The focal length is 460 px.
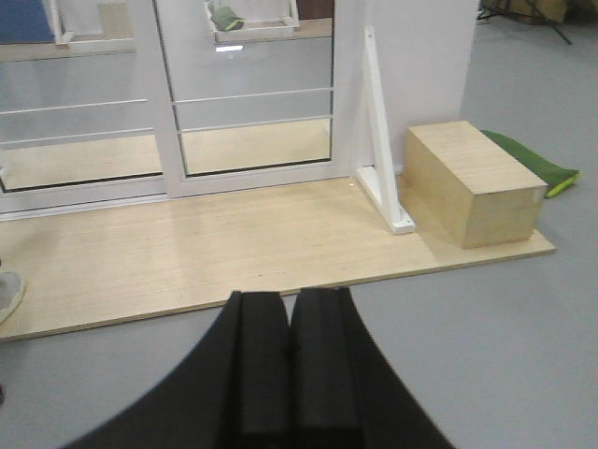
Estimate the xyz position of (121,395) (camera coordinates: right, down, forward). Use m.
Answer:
(-0.397, 0.444, 1.090)

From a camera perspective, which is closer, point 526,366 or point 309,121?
point 526,366

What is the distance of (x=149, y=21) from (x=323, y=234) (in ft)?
2.871

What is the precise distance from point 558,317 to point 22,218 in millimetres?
1777

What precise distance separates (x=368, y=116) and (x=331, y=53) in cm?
29.0

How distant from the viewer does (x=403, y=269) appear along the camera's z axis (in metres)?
1.416

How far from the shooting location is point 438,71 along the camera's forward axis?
67.94 inches

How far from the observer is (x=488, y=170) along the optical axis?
4.918 feet

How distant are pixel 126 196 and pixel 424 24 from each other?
1.258 m

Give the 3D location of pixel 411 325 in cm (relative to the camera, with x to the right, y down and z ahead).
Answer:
(32.6, 32.2, 125.3)

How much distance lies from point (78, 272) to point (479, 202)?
4.098 feet

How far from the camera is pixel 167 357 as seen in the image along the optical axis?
3.857ft

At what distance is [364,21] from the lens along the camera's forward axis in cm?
156.4

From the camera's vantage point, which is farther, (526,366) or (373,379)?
(526,366)

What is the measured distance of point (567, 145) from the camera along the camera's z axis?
2134mm

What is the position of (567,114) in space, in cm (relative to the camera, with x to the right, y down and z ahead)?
(143.6, -47.6, 241.6)

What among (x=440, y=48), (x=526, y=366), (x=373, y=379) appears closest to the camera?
(x=373, y=379)

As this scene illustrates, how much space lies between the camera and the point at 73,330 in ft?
4.129

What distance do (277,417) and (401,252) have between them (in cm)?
144.5

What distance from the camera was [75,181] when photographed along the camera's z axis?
67.47 inches

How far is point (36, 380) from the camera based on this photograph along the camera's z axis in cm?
112.9

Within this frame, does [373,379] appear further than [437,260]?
No

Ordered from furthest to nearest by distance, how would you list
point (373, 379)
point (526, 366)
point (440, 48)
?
1. point (440, 48)
2. point (526, 366)
3. point (373, 379)
